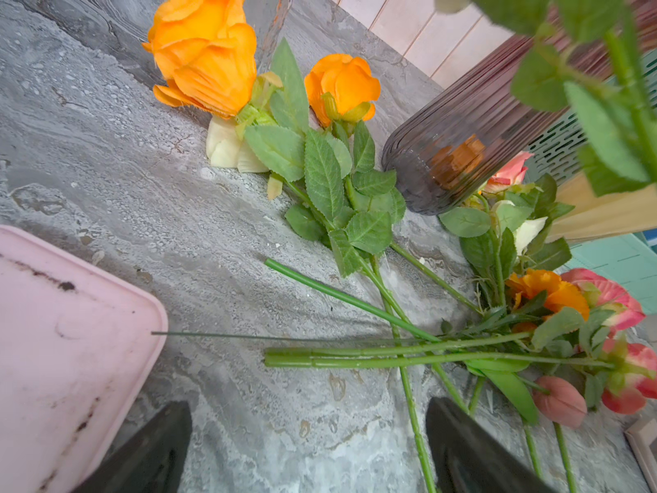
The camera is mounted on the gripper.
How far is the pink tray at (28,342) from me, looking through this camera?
About 0.094 metres

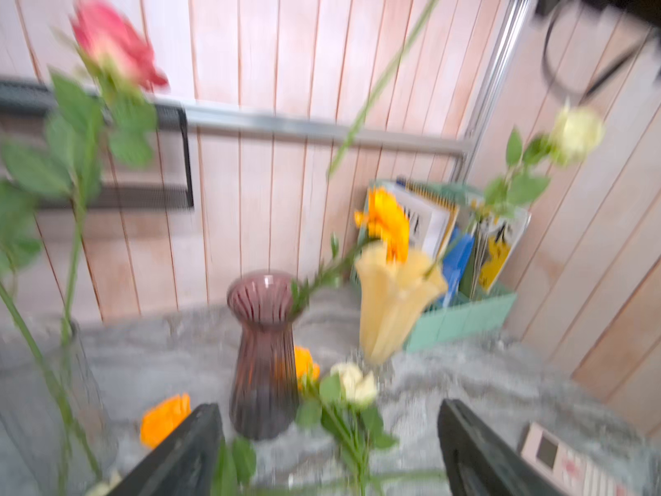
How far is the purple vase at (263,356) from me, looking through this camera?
About 0.336 metres

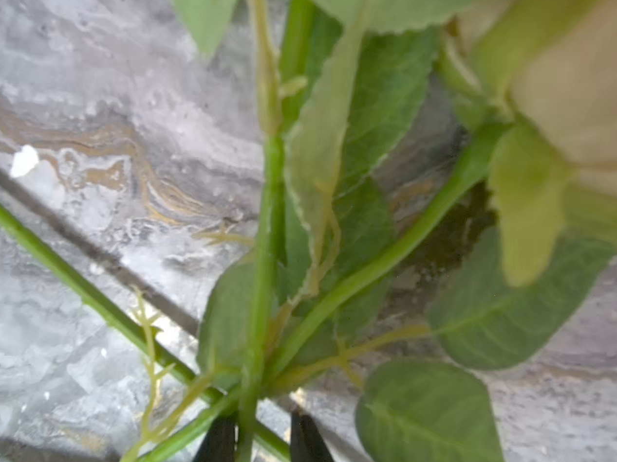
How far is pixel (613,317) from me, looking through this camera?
About 0.105 metres

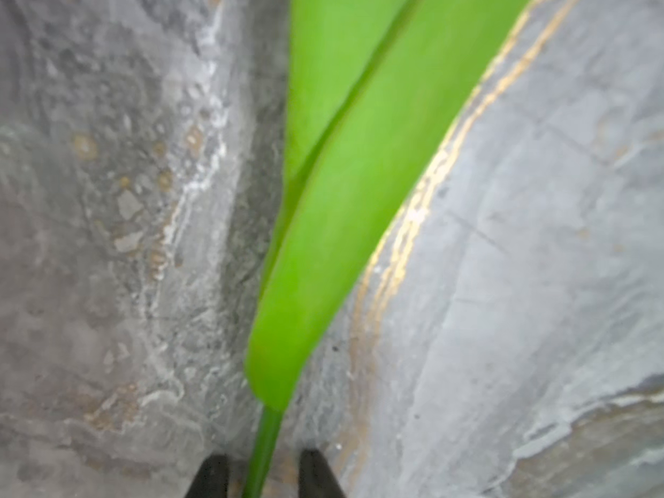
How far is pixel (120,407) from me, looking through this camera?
About 0.074 metres

